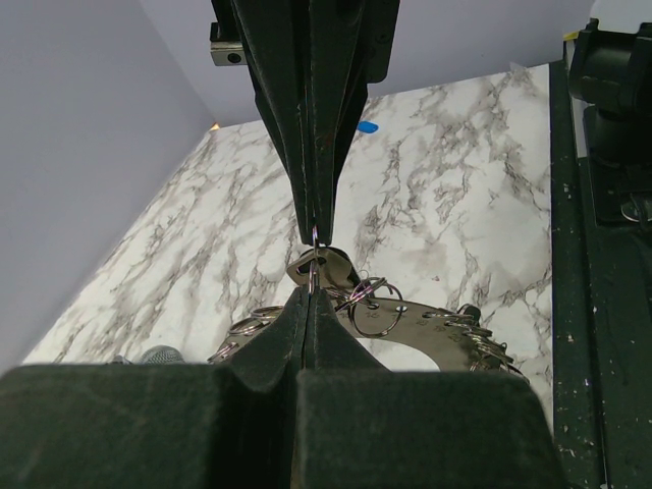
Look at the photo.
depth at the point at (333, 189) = 0.158 meters
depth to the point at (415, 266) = 0.443 meters
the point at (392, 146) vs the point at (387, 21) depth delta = 0.460 meters
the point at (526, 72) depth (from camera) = 0.613 meters
